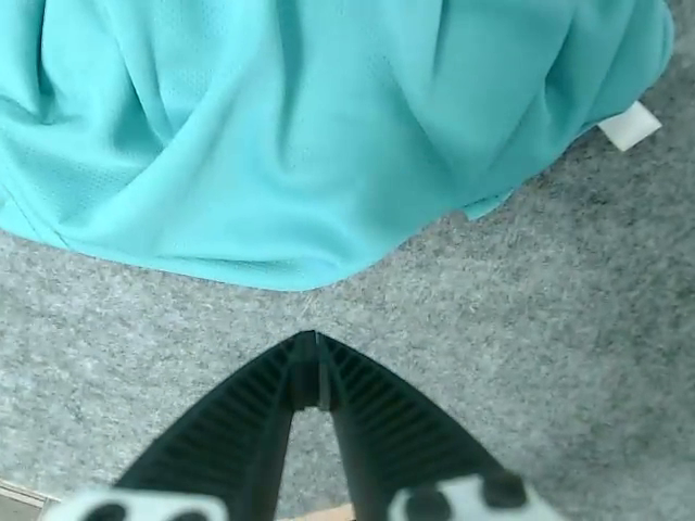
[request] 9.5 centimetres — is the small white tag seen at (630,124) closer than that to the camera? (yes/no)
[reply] no
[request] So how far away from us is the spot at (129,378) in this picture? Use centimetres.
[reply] Approximately 21 centimetres.
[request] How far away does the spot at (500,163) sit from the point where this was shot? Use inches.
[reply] Roughly 6 inches from the viewpoint.
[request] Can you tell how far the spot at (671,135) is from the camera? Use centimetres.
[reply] Somewhere near 17 centimetres.
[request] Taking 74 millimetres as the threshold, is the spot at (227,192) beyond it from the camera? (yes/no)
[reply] yes
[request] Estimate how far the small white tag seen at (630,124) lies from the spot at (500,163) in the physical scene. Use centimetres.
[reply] roughly 5 centimetres
